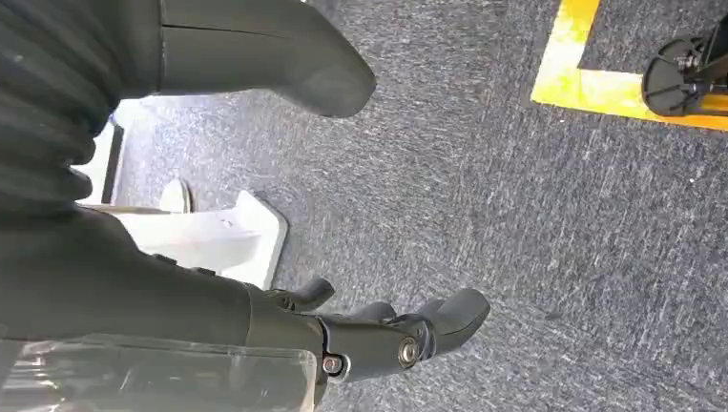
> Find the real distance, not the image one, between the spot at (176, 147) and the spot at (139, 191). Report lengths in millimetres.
623
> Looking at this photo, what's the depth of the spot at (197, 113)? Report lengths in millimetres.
1804
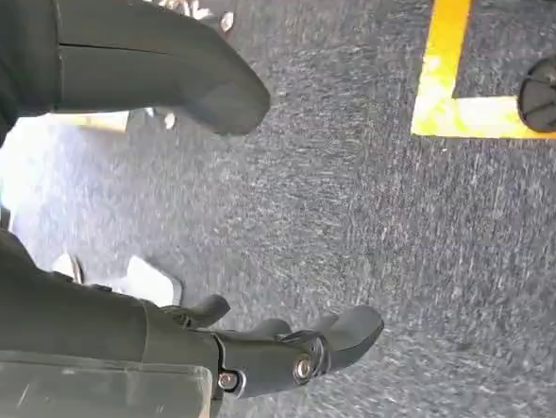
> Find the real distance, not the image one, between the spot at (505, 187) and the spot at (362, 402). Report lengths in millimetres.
422
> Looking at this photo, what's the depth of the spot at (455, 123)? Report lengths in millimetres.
635
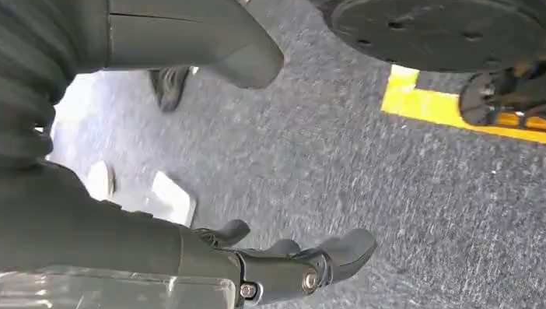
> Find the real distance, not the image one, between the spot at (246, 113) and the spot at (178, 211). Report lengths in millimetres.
451
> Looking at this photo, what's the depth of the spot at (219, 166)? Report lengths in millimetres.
1143
